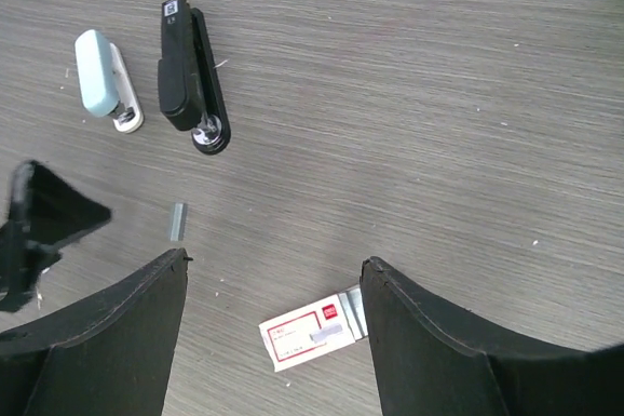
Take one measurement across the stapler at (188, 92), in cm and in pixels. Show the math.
True size: about 14.5 cm
Opposite edges: (167, 1), (203, 152)
Size in the image = sqrt((203 - 167)^2 + (152 - 1)^2) = 155 px
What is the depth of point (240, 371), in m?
0.347
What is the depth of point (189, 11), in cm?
39.2
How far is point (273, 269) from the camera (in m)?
0.353
